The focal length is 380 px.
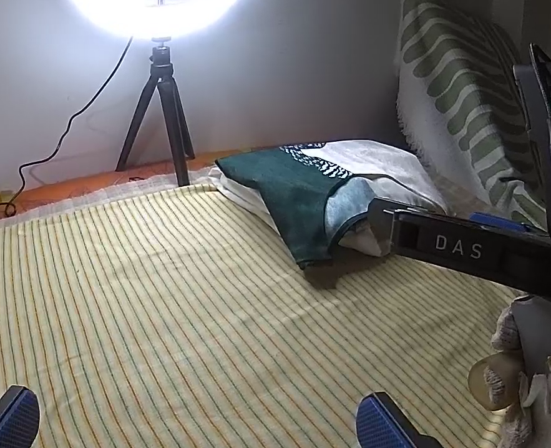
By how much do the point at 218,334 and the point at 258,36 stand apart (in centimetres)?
51.3

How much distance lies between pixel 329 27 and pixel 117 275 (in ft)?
1.975

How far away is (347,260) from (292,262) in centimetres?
6.3

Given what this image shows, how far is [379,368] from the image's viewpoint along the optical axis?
287mm

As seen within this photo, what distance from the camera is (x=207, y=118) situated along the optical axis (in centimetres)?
62.7

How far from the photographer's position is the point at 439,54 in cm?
69.8

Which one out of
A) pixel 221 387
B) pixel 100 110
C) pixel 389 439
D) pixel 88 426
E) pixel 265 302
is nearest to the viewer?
pixel 389 439

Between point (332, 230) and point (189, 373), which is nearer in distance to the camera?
point (189, 373)

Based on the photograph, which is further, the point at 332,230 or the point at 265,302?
the point at 332,230

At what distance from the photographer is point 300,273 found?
376 millimetres

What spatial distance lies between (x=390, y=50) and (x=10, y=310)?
33.67 inches

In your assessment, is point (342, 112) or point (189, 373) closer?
point (189, 373)

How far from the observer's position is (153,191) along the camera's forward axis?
0.489m

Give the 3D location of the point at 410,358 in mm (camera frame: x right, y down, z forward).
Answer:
(120, 109, 299)

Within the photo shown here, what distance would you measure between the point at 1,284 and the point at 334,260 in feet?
1.124

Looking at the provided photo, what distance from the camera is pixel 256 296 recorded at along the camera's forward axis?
0.340 meters

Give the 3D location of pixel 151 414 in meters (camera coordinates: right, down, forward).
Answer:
(-0.078, 0.126, 0.221)

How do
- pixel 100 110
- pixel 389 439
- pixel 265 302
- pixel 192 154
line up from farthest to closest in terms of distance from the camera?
pixel 192 154 → pixel 100 110 → pixel 265 302 → pixel 389 439

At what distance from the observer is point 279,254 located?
1.314 ft

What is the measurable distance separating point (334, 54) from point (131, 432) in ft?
2.365

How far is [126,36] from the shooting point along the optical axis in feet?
1.498

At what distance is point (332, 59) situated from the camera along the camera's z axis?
71.1 cm

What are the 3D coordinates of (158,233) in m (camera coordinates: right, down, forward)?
(-0.128, 0.010, 0.408)
